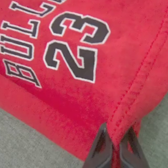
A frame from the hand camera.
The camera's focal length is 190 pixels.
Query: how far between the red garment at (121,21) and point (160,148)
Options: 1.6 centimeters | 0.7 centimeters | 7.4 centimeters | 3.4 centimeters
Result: 7.4 centimeters
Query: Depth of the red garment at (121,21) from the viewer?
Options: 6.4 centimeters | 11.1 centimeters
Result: 11.1 centimeters
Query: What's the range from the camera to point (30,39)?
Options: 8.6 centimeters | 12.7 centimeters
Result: 12.7 centimeters
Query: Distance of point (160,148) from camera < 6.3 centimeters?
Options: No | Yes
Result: No
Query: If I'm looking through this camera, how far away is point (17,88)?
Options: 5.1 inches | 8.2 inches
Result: 5.1 inches
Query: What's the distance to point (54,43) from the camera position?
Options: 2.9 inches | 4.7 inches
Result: 4.7 inches
